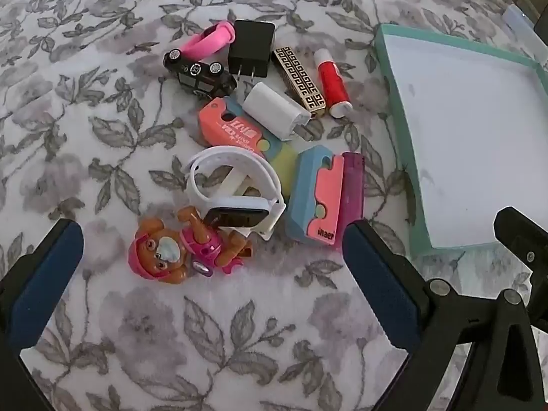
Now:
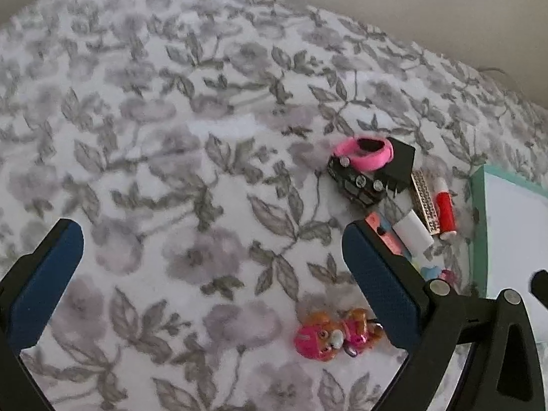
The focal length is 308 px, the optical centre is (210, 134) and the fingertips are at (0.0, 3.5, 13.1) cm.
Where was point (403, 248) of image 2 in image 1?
[263, 131]
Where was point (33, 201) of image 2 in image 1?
out of view
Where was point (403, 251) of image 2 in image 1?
[265, 133]
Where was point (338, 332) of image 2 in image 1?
[168, 239]
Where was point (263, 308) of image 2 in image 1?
[104, 227]
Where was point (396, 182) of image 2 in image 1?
[252, 64]
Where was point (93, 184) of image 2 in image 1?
out of view
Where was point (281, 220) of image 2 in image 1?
[119, 133]
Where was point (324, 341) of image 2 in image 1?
[152, 253]
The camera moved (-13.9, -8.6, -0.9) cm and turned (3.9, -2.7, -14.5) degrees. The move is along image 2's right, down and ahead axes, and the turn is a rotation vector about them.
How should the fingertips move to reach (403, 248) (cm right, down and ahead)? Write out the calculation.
In image 1: (263, 131)
Lens distortion: too large to triangulate
Depth by eye ≈ 24.4 cm
Right of the camera ≈ 18.9 cm
Down from the camera ≈ 11.2 cm
Offset = (right, down, depth) - fingertips = (18.9, 11.2, 24.4) - (0.0, 3.5, 13.1) = (18.9, 7.7, 11.3) cm
Would the fingertips close on that exact spot? no
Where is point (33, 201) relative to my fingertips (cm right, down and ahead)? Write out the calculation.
In image 1: out of view, so can't triangulate
Depth by eye ≈ 29.8 cm
Right of the camera ≈ -19.9 cm
Down from the camera ≈ 7.5 cm
Offset = (right, down, depth) - fingertips = (-19.9, 7.5, 29.8) - (0.0, 3.5, 13.1) = (-19.9, 4.0, 16.7) cm
Would the fingertips close on that exact spot? no
